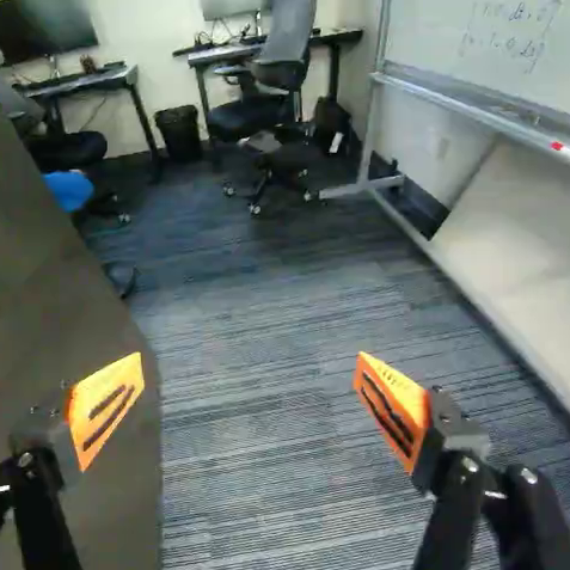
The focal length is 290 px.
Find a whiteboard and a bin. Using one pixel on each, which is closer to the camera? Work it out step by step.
Whiteboard: pixel (540, 50), depth ≈ 66.6 cm
Bin: pixel (177, 123), depth ≈ 243.8 cm
Comparison: 66.6 < 243.8
Answer: whiteboard
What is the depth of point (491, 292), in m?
1.095
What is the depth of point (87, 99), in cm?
246.0
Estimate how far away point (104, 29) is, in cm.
212.5
